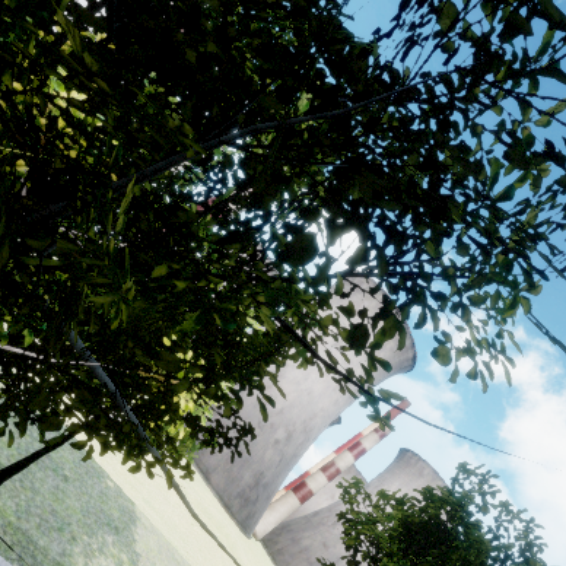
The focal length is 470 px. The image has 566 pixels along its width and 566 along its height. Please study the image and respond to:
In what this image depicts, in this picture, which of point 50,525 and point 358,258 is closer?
point 358,258

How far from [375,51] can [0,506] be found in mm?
11880

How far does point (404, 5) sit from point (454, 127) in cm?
315

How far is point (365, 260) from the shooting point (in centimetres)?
314

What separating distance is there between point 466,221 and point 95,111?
353 cm

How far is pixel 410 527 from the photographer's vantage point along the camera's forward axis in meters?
9.89

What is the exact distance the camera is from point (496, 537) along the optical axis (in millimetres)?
10388

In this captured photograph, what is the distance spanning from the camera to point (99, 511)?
54.5ft

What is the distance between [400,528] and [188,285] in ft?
31.7

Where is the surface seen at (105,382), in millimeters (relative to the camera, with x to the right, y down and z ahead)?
(-1286, 765, 3579)

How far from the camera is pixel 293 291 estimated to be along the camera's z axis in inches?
158

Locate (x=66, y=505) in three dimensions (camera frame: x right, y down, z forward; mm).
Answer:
(-6466, 6800, 14247)

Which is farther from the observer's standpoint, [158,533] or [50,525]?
[158,533]

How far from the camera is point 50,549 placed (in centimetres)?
1146

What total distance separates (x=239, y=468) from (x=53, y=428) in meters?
71.6

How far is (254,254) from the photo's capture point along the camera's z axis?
533 centimetres

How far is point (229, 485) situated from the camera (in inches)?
2678

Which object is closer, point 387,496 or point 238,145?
point 238,145

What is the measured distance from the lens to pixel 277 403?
75.7 meters

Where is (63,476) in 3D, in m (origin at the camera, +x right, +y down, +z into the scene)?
(-7.15, 6.48, 15.72)

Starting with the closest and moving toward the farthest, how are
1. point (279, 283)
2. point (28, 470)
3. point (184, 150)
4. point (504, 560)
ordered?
point (184, 150)
point (279, 283)
point (504, 560)
point (28, 470)

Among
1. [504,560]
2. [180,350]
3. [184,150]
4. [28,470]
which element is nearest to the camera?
[184,150]

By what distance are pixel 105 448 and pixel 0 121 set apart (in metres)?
2.34
